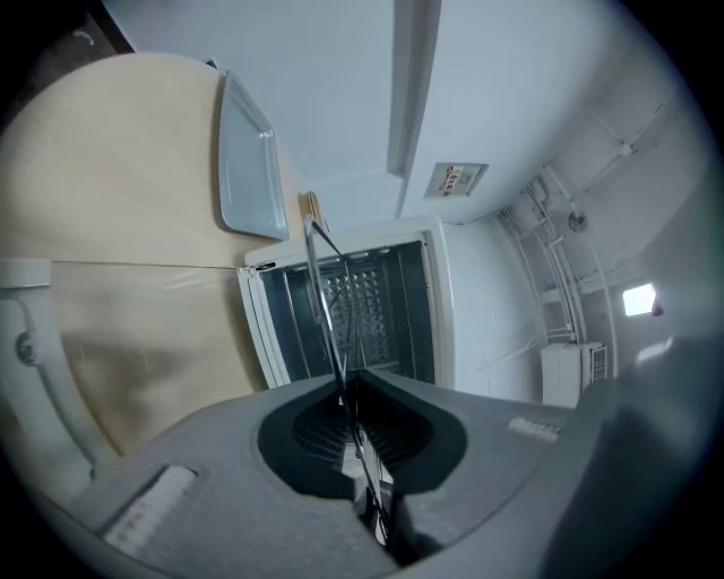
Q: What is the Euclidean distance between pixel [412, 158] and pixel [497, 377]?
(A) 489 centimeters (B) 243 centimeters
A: (B) 243 centimeters
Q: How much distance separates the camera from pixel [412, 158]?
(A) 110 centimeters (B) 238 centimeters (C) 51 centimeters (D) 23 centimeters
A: (A) 110 centimeters
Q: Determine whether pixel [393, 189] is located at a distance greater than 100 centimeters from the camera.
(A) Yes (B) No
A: (A) Yes
